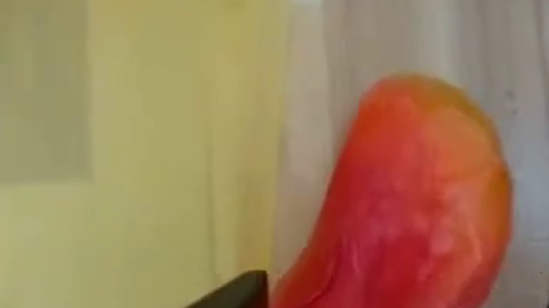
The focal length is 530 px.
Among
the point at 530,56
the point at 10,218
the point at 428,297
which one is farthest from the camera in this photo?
the point at 10,218

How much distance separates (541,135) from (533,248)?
0.129ft

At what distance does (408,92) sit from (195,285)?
102 mm

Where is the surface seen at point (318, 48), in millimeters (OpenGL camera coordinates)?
(16, 37, -193)

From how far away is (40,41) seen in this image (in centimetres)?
21.4

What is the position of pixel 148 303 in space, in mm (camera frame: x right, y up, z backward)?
(-44, -53, -192)

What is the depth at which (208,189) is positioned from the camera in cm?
19.4

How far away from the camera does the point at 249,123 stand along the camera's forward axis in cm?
19.4

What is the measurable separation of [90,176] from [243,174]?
5.5cm

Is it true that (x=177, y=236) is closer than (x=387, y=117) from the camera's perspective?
No

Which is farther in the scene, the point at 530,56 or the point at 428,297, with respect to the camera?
the point at 530,56

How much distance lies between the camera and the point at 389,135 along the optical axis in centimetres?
13.4

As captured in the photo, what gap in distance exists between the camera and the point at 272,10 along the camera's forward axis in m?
0.198

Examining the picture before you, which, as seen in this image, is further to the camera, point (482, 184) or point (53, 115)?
point (53, 115)

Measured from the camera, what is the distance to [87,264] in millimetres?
198

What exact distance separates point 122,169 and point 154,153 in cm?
1.3

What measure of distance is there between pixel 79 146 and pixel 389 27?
0.391 ft

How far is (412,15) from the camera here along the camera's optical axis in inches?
7.39

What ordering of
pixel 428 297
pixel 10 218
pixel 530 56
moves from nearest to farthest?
pixel 428 297 → pixel 530 56 → pixel 10 218

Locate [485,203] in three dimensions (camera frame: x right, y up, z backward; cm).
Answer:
(5.2, -1.2, -12.4)

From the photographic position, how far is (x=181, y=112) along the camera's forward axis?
0.199m

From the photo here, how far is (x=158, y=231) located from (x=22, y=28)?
3.60 inches

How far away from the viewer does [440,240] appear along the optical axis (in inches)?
4.86
